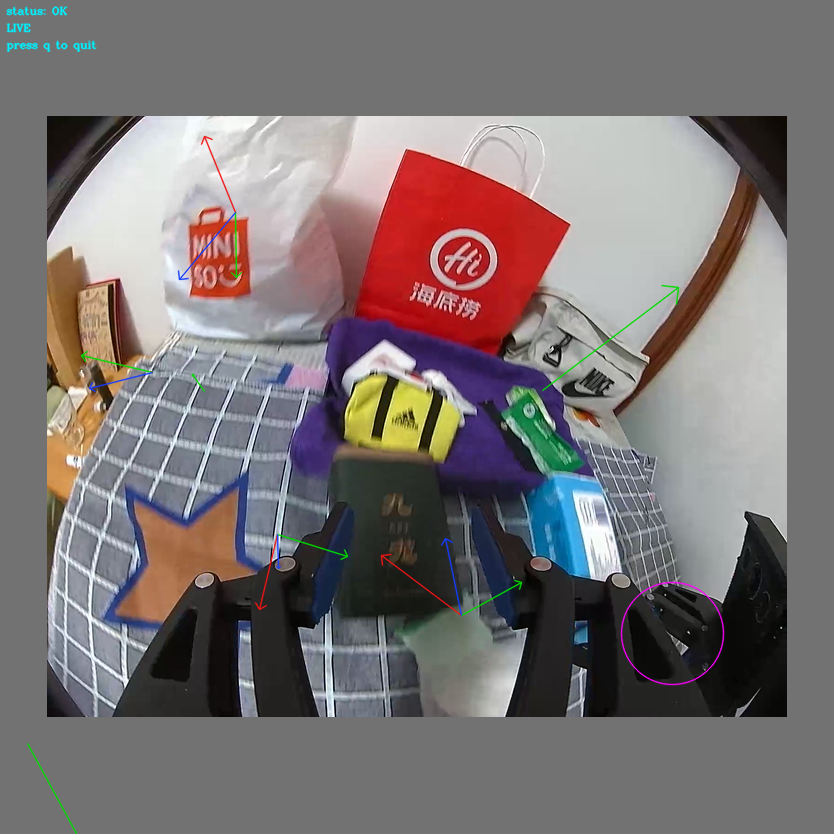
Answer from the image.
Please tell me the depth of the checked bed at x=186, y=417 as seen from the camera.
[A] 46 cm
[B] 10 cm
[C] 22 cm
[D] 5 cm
C
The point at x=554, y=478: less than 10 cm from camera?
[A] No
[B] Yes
A
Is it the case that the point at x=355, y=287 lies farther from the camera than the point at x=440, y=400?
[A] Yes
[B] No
A
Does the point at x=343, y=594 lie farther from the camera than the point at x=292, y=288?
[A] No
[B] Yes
A
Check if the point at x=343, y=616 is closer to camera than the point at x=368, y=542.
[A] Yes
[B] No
A
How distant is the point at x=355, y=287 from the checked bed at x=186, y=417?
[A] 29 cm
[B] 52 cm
A
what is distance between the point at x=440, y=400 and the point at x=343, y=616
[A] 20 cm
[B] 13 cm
A
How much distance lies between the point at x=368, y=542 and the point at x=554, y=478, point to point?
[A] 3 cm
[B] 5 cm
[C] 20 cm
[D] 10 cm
C
